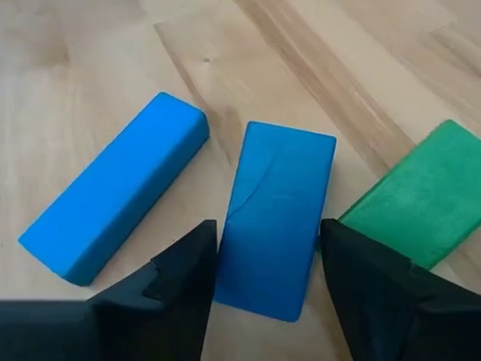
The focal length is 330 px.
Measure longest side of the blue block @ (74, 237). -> Along its longest axis, the blue block @ (74, 237) measures 6.8 cm.
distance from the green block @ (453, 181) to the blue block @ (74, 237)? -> The 3D distance between the green block @ (453, 181) and the blue block @ (74, 237) comes to 11.3 cm.
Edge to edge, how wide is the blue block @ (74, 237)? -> The real width of the blue block @ (74, 237) is roughly 2.5 cm.
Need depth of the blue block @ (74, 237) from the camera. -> The blue block @ (74, 237) sits 9.7 cm from the camera.
